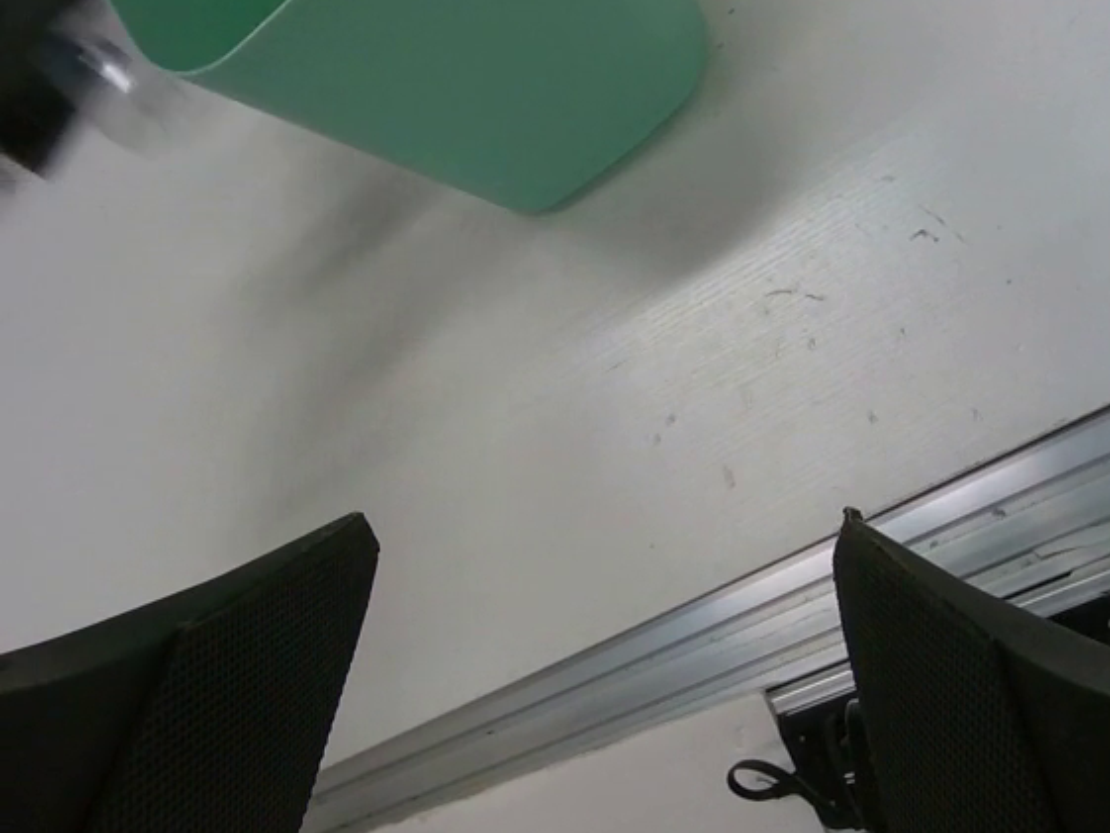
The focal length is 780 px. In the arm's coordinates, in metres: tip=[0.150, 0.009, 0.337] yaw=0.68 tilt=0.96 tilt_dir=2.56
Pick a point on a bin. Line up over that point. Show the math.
Bin: at (436, 58)
Going straight down, the gripper lands at: (846, 483)
Gap right in the picture ≈ -0.146 m
Gap up in the picture ≈ 0.184 m
Picture right, in the arm's axes = (cos(yaw), sin(yaw)) = (cos(0.68), sin(0.68)) = (0.778, 0.629)
Picture up, in the arm's axes = (-sin(yaw), cos(yaw)) = (-0.629, 0.778)
Move = gap right * picture right + gap up * picture up = -0.146 * (0.778, 0.629) + 0.184 * (-0.629, 0.778) = (-0.229, 0.051) m
Target = tip + move = (0.150, 0.009) + (-0.229, 0.051) = (-0.079, 0.060) m
Length of the move = sqrt((-0.229)^2 + 0.051^2) = 0.235 m
Lined up to begin with (within 0.02 m)? 0.235 >= 0.02, so no
